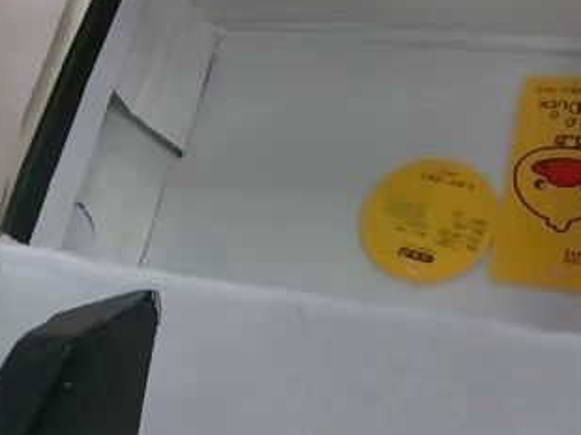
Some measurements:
Q: The round yellow sticker at (432,220): how wide?
[A] 4.4 centimeters [B] 2.1 centimeters
A: A
Q: How much is the distance from the round yellow sticker at (432,220) to the yellow duck label at (566,186)?
[A] 4.3 centimeters [B] 2.0 centimeters [C] 0.9 centimeters
A: A
Q: At what distance from the camera does the round yellow sticker at (432,220) appear?
[A] 110.2 centimeters [B] 23.9 centimeters [C] 236.8 centimeters [D] 51.3 centimeters
A: B
Q: How much distance separates the camera from the yellow duck label at (566,186)?
[A] 23.1 centimeters [B] 11.8 centimeters
A: A
